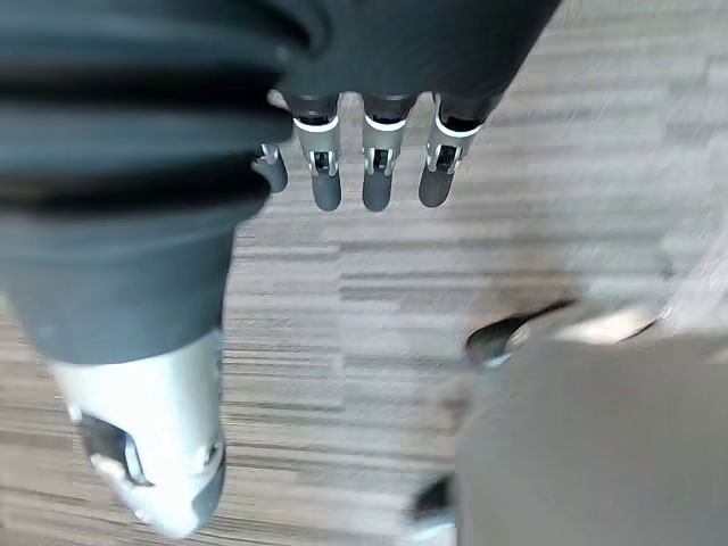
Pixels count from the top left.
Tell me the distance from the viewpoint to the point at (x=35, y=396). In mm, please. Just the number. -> 704
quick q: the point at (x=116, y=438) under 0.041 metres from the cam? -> no
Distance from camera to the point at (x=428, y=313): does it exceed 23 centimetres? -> yes
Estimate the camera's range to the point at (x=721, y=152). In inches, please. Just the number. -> 19.4
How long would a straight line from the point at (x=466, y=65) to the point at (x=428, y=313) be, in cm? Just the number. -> 52.5
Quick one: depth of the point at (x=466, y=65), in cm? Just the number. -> 6.5
